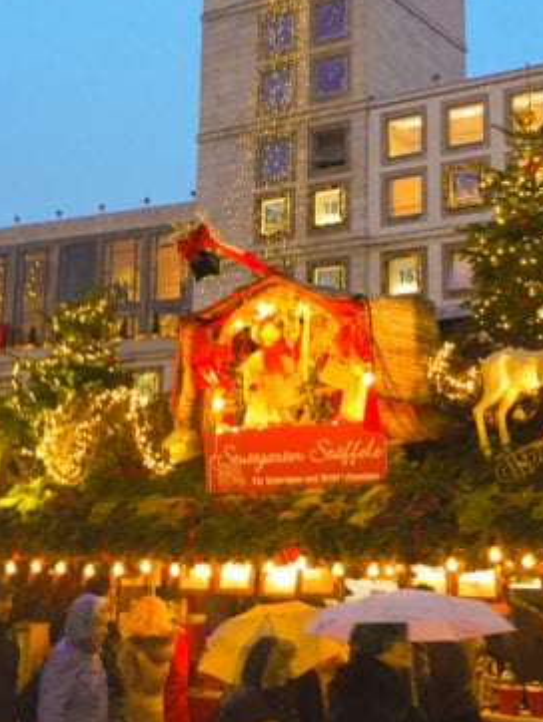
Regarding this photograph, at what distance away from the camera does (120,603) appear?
13.9m

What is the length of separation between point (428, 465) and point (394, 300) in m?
1.79

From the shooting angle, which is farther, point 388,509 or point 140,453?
point 140,453

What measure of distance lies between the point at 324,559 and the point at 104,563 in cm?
254

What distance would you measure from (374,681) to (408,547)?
14.4 feet

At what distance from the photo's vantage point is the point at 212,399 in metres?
13.1

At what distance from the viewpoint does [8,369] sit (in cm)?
6396

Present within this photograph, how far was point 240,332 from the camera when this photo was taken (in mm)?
13215

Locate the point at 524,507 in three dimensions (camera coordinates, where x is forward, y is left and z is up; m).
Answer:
(10.30, -1.92, -1.11)

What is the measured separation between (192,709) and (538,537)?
3998 millimetres

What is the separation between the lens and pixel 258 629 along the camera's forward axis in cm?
965

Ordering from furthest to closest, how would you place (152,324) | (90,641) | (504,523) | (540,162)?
1. (152,324)
2. (540,162)
3. (504,523)
4. (90,641)

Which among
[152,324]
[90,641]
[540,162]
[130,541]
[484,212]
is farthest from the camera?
[152,324]

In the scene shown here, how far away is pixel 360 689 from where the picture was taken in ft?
20.5

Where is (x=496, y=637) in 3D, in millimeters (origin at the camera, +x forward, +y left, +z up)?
(13616, -2235, -2750)

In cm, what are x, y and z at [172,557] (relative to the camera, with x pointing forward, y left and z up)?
(1194, 89, -175)

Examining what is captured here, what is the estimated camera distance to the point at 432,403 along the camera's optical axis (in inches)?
477

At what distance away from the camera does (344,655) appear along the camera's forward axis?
9.83 m

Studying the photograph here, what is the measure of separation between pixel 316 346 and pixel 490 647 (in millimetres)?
3640

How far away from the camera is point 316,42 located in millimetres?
59540

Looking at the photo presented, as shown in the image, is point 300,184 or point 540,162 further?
point 300,184

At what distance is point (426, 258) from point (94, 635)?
47298 mm

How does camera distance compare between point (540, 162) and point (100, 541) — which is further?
point (540, 162)
